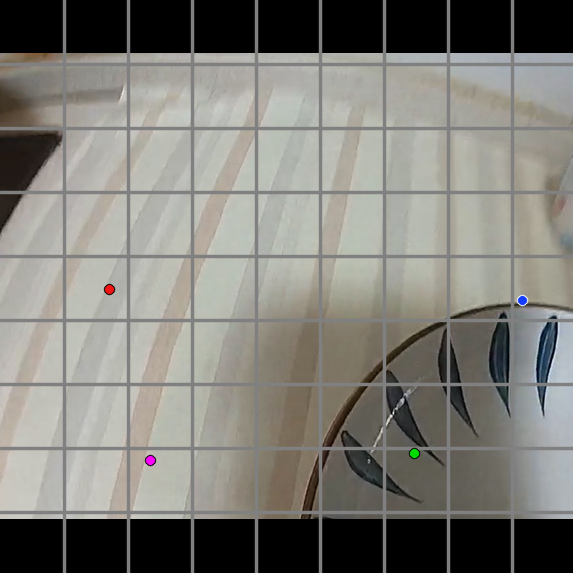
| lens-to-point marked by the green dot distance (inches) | 5.3 |
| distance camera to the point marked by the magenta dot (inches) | 9.1 |
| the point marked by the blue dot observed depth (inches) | 11.8 |
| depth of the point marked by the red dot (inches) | 11.4 |
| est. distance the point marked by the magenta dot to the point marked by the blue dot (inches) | 10.2 |
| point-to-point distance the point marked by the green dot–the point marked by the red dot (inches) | 8.8 |
